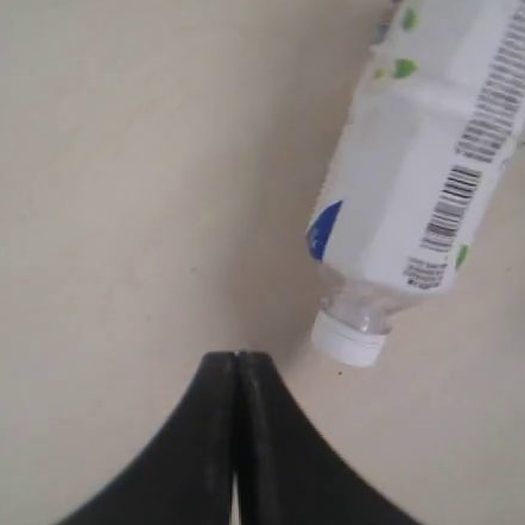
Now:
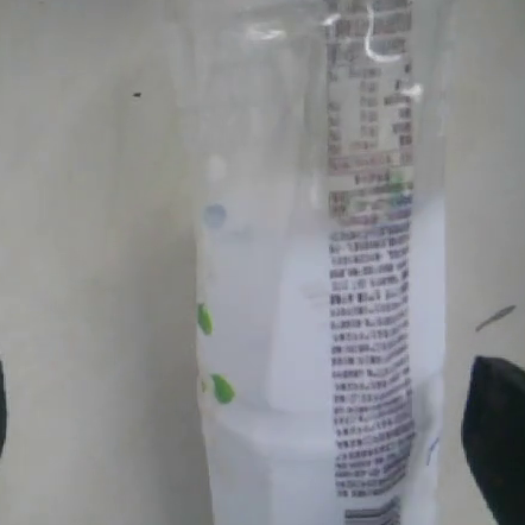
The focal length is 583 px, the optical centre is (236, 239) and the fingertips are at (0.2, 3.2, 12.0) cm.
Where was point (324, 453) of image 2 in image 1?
[464, 116]
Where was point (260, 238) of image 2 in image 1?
out of view
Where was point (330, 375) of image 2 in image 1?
[490, 66]
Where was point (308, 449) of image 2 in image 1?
[455, 111]
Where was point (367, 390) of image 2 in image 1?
[507, 83]
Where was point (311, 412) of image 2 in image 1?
[468, 87]
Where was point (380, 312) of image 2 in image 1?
out of view
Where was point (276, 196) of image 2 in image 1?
out of view
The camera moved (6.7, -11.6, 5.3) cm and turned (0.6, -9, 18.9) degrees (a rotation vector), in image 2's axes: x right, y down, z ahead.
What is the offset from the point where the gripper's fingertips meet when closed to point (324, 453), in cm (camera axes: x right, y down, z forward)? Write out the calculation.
Same point in image 1: (464, 116)
Lens distortion: small
Corrected for the turn = (464, 116) rotated by (-0.6, 9, -18.9) degrees = (518, 26)
Parallax in y = 26 - 453 = -427 px
Pixels from centre = 26 - 239 = -213 px
Depth = (focal length * move down - pixels from centre * move ahead) / parallax = (583 * (-11.6) - (-213) * 5.3) / (-427) = (-6762.8 - (-1128.9)) / (-427) = -5633.9 / (-427) = 13.2 cm
Right of the camera = (x - centre x) * depth / focal length = (324 - 236) * 13.2 / 583 = 2.0 cm
Down from the camera = (y - centre y) * depth / focal length = (453 - 239) * 13.2 / 583 = 4.8 cm
Offset = (right, down, depth) - fingertips = (2.0, 4.8, 13.2) - (0.2, 3.2, 12.0) = (1.8, 1.6, 1.2) cm
Is that point where the fingertips would close? no
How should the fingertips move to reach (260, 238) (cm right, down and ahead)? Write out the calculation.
Same point in image 1: out of view, so can't triangulate
Depth ≈ 11.7 cm
Right of the camera = (x - centre x) * depth / focal length = (260 - 236) * 11.7 / 583 = 0.5 cm
Down from the camera = (y - centre y) * depth / focal length = (238 - 239) * 11.7 / 583 = 0.0 cm
Offset = (right, down, depth) - fingertips = (0.5, 0.0, 11.7) - (0.2, 3.2, 12.0) = (0.3, -3.2, -0.3) cm
Is that point where the fingertips would close? no
